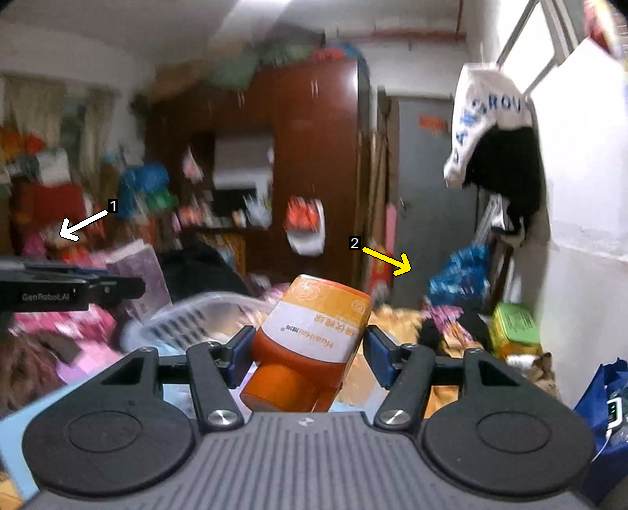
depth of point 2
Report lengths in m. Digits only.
2.58
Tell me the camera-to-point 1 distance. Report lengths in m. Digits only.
2.06
